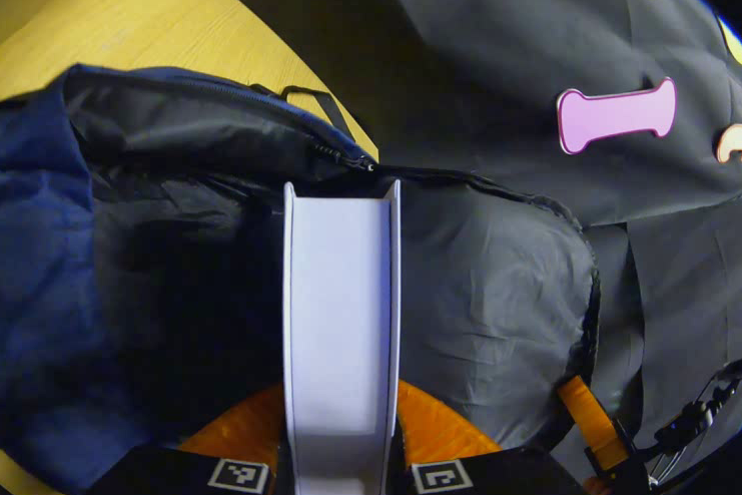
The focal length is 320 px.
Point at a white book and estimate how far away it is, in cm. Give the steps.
Position in the image: (340, 326)
Opposite edges: (283, 359), (400, 359)
Apparent span = 400 - 283 = 117 px
Real span ≈ 3.9 cm
Depth = focal length * real span / apparent span = 320 * 3.9 / 117 = 10.7 cm
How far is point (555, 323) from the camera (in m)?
0.155
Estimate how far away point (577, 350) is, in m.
0.159
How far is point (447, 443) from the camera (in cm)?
8.0
